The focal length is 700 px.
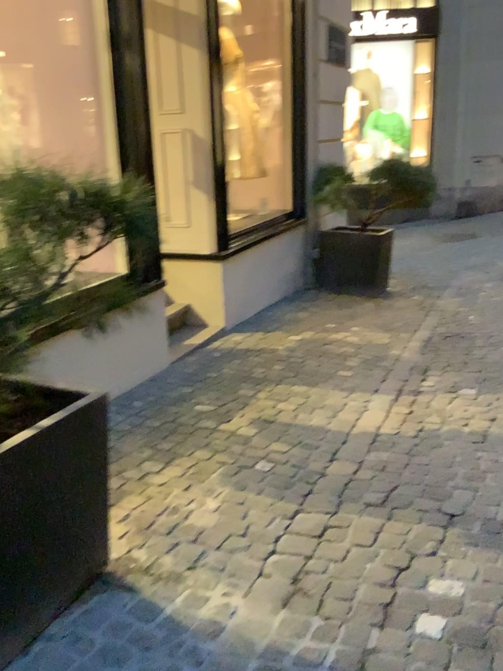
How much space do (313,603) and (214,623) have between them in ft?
0.99

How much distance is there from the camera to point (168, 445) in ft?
10.5

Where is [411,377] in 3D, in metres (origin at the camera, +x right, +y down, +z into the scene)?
(0.95, 0.25, 4.16)

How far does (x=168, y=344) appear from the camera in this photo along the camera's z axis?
464 centimetres

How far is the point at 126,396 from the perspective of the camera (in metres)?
3.73

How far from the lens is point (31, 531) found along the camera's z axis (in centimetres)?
185

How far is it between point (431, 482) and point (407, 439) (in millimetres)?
461

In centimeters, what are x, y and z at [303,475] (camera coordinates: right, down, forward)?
(22, 59, 296)

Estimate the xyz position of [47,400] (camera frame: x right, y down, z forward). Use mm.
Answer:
(-578, 183, 1972)

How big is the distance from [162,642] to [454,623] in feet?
2.65

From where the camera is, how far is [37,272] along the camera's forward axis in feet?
5.45

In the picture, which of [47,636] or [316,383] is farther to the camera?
[316,383]

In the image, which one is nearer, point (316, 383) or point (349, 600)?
point (349, 600)

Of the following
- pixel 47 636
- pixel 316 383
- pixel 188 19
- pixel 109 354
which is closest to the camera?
pixel 47 636

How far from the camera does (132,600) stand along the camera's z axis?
2.11m

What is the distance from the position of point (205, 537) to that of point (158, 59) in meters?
3.49

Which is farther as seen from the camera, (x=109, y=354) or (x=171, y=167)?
(x=171, y=167)

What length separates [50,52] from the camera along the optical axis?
3.85 metres

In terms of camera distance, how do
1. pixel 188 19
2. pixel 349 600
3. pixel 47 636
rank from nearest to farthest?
pixel 47 636, pixel 349 600, pixel 188 19

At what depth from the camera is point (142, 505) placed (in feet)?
8.78

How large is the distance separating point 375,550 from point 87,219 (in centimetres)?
143

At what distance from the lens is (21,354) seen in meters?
1.59

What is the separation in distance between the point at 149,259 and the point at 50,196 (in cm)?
33
